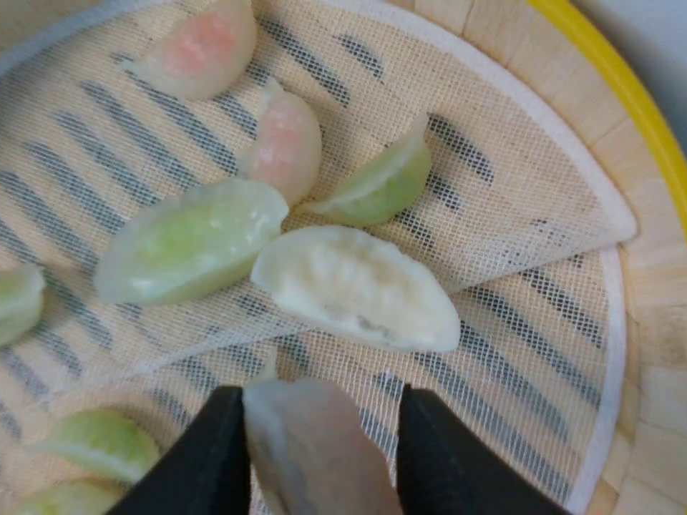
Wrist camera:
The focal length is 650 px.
Between the pale cream dumpling @ 283,158 and the white dumpling @ 336,276, which one is actually smaller? Answer: pale cream dumpling
To place the white dumpling @ 336,276 at the pale cream dumpling @ 283,158, would a person move it down or up in the picture? Answer: up
